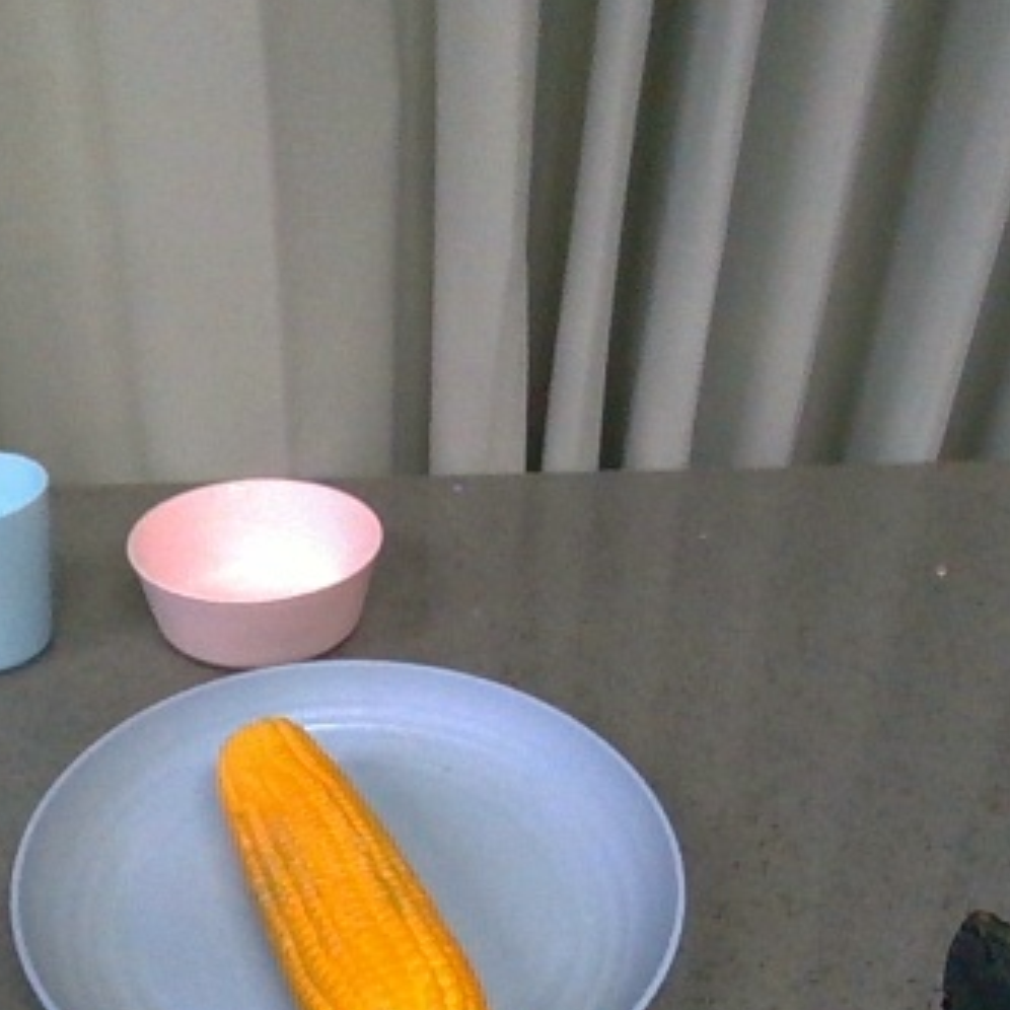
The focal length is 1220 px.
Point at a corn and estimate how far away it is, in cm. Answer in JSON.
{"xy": [378, 971], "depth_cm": 34.8}
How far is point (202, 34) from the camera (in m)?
0.589
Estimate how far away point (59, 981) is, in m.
0.376
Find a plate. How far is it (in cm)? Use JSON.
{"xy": [539, 841], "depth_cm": 44.7}
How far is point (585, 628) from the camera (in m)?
0.589
